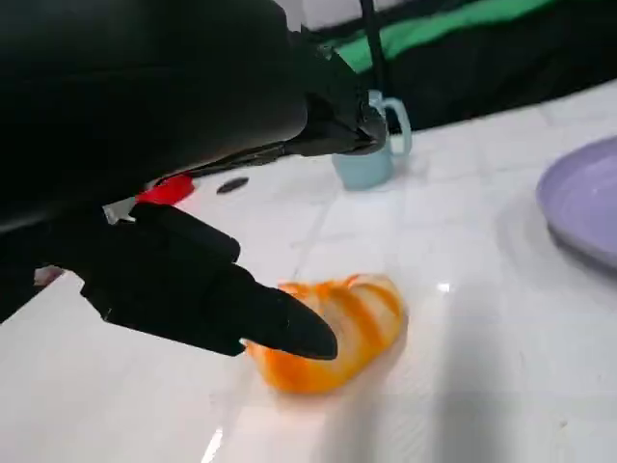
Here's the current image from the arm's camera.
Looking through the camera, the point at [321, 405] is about 22.8 centimeters away.
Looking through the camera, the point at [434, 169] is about 46.1 centimeters away.
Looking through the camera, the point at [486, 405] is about 19.6 centimeters away.
